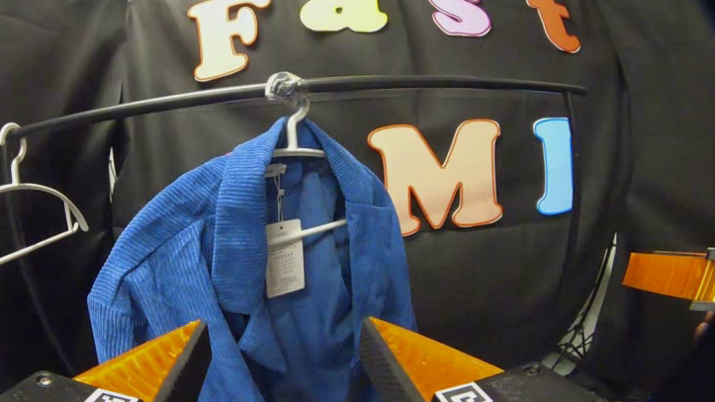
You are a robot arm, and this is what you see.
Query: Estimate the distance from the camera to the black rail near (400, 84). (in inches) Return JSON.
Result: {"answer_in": 12.9}
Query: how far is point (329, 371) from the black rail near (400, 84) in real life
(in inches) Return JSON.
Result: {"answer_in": 16.8}
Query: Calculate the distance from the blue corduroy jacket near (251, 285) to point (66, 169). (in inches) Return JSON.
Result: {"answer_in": 24.9}
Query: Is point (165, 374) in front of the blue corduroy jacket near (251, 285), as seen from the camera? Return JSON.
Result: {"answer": true}
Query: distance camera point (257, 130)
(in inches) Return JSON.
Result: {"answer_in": 29.6}
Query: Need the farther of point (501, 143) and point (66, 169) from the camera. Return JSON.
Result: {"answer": "point (501, 143)"}
